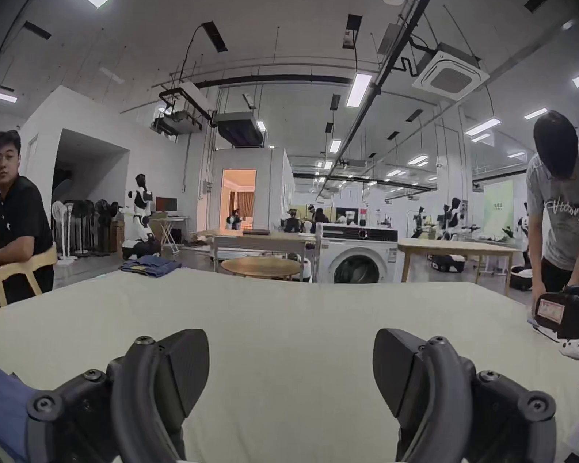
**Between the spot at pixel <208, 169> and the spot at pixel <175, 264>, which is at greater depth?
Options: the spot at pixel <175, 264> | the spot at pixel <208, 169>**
the spot at pixel <208, 169>

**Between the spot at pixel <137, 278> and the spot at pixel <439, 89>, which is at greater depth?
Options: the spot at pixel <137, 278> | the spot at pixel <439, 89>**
the spot at pixel <439, 89>

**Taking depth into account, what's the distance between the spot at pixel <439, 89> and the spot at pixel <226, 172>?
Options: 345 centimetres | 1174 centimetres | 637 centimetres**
637 centimetres

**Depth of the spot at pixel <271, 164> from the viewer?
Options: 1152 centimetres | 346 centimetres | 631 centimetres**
631 centimetres

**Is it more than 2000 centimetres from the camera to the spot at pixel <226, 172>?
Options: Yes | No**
No

